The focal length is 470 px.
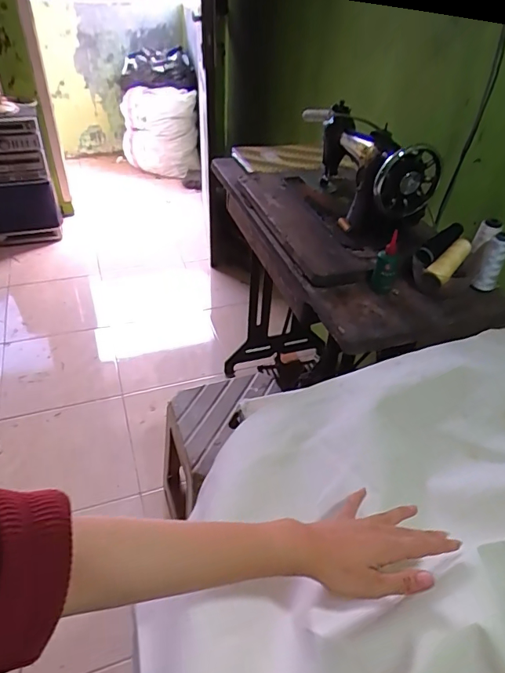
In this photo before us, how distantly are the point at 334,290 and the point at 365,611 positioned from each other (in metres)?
0.56

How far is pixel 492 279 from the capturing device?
0.87 metres

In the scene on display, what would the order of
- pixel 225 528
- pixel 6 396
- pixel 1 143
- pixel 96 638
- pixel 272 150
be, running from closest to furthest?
pixel 225 528, pixel 96 638, pixel 272 150, pixel 6 396, pixel 1 143

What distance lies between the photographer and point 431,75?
42.93 inches

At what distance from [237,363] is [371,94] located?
941 millimetres

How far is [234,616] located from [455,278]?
26.79 inches

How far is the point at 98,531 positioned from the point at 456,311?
0.73 m

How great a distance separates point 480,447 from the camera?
612 mm

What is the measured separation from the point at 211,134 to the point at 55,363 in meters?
1.01

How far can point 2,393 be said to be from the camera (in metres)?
1.54

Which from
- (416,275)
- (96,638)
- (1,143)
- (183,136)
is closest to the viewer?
(416,275)

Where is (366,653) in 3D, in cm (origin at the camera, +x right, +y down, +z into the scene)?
(9.4, 26.0, 38.3)

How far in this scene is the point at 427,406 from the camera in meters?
0.65

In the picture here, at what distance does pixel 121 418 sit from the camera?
1.53 m

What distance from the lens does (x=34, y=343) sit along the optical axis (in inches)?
69.89

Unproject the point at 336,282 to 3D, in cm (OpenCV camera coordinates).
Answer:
(16.0, -10.3, 89.2)

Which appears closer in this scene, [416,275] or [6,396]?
[416,275]

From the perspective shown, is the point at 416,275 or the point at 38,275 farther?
the point at 38,275

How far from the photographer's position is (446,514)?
21.38 inches

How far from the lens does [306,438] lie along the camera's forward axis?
0.61m

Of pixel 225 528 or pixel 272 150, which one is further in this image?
pixel 272 150

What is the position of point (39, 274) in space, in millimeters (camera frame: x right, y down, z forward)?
(-986, -285, 2158)

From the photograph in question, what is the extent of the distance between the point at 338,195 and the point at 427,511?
77.2 centimetres
